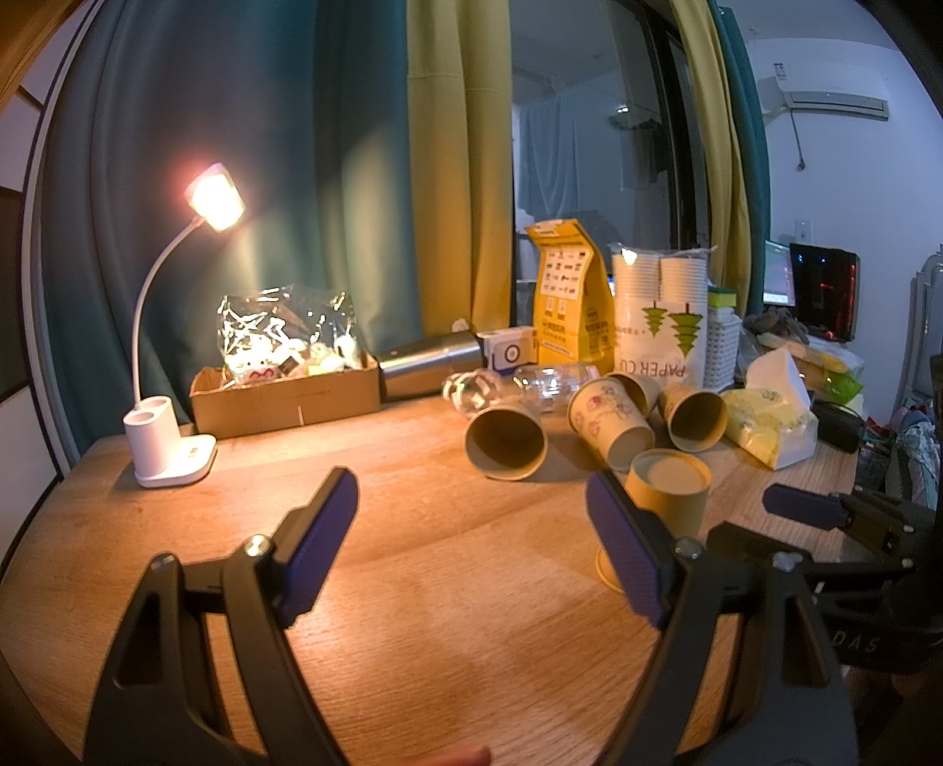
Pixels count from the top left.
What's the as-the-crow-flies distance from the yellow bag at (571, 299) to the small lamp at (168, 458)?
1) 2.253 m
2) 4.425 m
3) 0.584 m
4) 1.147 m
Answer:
3) 0.584 m
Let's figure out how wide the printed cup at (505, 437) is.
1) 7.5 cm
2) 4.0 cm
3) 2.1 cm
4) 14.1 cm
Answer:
1) 7.5 cm
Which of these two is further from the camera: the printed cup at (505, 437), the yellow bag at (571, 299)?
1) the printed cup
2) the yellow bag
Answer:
2) the yellow bag
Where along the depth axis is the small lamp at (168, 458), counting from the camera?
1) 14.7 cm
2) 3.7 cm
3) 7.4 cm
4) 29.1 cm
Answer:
4) 29.1 cm
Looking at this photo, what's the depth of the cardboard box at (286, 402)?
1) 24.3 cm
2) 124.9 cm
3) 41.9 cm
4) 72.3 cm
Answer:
3) 41.9 cm
